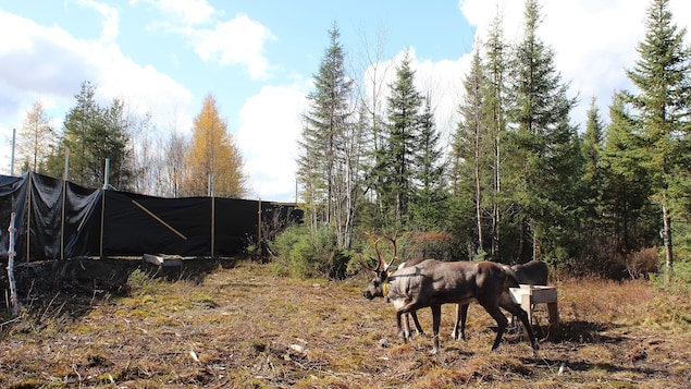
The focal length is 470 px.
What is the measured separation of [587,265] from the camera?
15.0 metres

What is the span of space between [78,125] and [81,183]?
2.85 m

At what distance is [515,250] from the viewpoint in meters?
16.5

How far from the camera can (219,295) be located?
10.4m

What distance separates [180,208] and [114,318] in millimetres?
8677

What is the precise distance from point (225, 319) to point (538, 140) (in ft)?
37.9

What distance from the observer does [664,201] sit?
40.0 ft

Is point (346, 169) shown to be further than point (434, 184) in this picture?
No

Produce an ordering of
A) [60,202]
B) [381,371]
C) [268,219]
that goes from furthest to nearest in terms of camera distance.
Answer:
1. [268,219]
2. [60,202]
3. [381,371]

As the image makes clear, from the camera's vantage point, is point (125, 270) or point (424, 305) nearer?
point (424, 305)

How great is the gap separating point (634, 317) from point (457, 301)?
421 cm

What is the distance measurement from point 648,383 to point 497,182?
10902 mm

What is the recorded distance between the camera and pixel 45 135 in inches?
1086

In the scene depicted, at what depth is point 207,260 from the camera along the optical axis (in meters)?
15.8

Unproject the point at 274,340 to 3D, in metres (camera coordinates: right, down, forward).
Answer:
(-1.00, 2.05, 6.64)

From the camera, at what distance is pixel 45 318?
7.05m

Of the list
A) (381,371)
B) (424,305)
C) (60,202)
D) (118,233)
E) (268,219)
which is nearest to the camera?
(381,371)

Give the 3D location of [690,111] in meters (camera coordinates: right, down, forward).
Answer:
(9.02, -2.16, 12.34)

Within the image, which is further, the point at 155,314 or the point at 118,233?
the point at 118,233

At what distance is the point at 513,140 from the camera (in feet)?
50.0

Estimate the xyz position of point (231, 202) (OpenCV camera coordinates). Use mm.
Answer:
(-4174, 278, 17234)

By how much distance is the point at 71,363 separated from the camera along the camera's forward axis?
16.7ft

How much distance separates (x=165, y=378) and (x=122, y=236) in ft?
34.8
